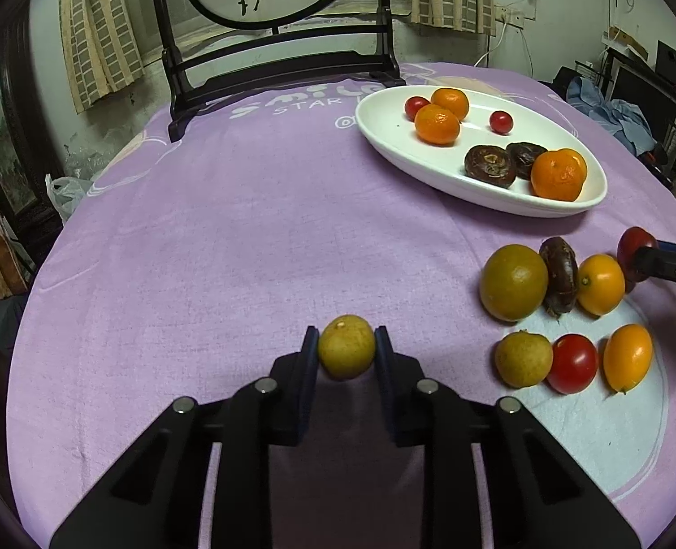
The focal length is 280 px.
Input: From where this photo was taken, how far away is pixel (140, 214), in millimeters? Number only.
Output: 198
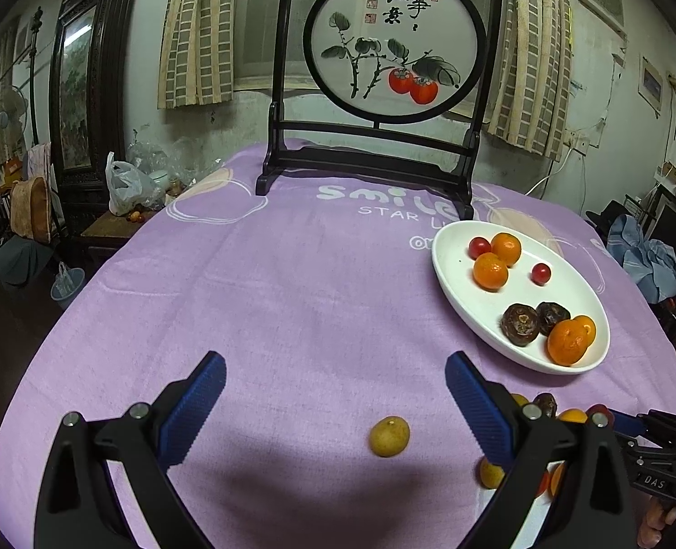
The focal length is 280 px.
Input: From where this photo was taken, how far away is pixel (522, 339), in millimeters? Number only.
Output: 214
